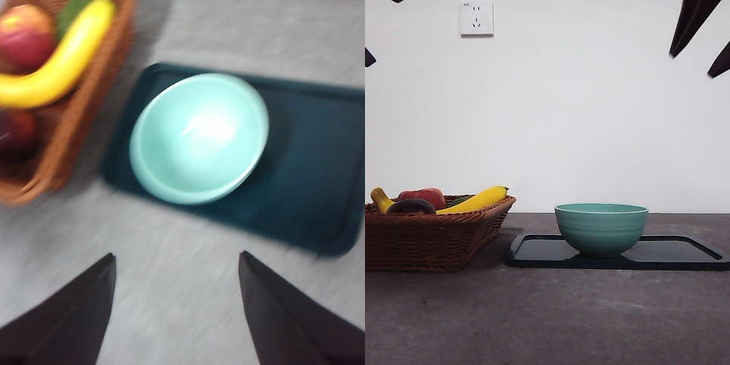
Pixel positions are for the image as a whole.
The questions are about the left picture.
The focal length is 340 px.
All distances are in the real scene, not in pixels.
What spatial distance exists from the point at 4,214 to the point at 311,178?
13.68 inches

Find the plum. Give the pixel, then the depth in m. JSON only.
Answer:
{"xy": [10, 132], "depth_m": 0.370}

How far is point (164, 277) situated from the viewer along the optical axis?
1.089 ft

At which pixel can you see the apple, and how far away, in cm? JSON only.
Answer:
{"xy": [23, 34], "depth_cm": 40.2}

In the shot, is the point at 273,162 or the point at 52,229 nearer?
the point at 273,162

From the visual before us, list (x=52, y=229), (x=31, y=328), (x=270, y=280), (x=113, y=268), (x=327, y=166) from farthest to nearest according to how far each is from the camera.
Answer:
(x=52, y=229)
(x=327, y=166)
(x=113, y=268)
(x=270, y=280)
(x=31, y=328)

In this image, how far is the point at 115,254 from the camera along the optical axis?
0.354 meters

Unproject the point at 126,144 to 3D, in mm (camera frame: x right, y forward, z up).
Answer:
(-65, 394, 44)

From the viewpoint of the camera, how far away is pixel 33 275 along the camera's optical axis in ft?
1.222

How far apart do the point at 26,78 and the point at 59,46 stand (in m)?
0.055

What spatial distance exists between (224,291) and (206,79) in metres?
0.198

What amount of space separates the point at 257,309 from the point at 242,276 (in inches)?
0.60

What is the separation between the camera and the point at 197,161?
1.168 feet

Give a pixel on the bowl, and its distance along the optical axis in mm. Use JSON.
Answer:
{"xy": [200, 137], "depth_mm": 359}

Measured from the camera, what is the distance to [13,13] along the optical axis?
1.344ft

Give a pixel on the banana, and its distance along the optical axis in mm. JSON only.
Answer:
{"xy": [51, 64], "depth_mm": 396}

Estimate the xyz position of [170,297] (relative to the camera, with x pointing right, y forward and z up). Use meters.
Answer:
(-0.011, 0.324, -0.109)

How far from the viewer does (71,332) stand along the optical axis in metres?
0.083

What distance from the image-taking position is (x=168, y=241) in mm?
344

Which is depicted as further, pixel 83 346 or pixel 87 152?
pixel 87 152

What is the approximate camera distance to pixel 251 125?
31.7 cm
